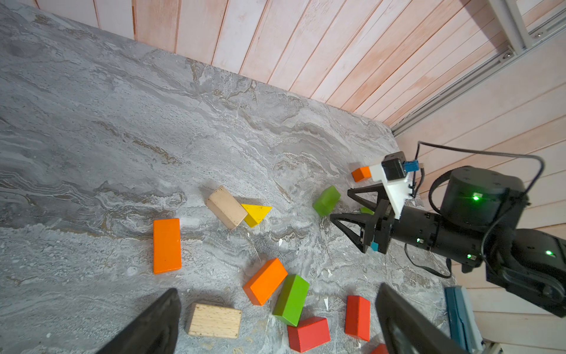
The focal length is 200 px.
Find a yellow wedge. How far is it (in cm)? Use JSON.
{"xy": [255, 214], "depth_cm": 31.6}
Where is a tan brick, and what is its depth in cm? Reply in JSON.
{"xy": [226, 206], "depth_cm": 29.6}
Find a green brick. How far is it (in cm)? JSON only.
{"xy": [327, 200], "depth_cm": 40.3}
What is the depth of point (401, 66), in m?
0.56
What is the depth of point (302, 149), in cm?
47.1
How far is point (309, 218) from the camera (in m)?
0.40
